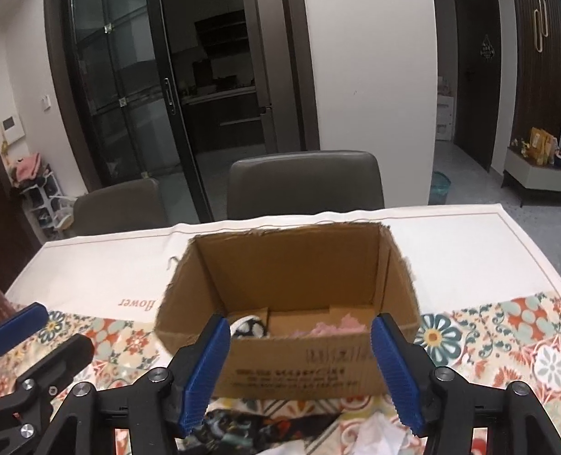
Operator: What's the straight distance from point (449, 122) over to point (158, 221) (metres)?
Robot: It comes to 3.51 metres.
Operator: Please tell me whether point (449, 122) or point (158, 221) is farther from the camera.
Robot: Looks like point (449, 122).
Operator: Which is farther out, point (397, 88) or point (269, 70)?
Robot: Point (269, 70) lies farther out.
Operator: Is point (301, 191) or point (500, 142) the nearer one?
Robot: It's point (301, 191).
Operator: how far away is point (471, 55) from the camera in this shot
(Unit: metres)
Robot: Somewhere near 2.14 metres.
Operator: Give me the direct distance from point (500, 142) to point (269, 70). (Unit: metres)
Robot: It's about 2.16 metres.
